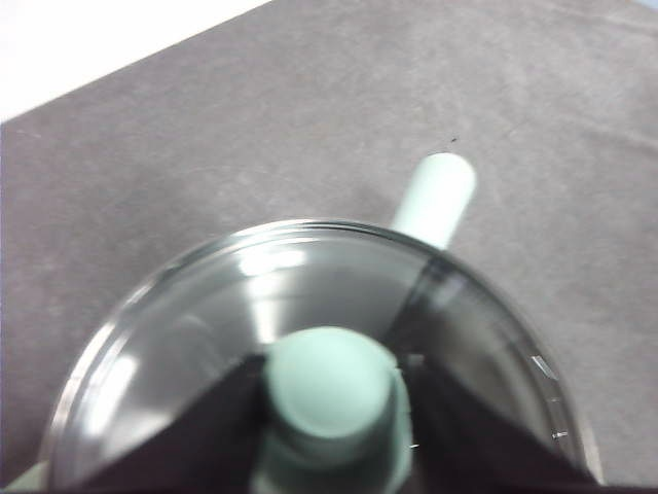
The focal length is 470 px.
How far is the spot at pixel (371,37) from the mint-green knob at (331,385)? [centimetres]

49.1

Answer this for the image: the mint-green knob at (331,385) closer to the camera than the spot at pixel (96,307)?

yes

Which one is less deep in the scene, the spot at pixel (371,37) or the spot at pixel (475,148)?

spot at pixel (475,148)

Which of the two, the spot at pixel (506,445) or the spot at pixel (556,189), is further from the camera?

spot at pixel (556,189)

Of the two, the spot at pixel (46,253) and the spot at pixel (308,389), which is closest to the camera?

spot at pixel (308,389)

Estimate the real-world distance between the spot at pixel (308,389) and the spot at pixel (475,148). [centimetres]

36.7

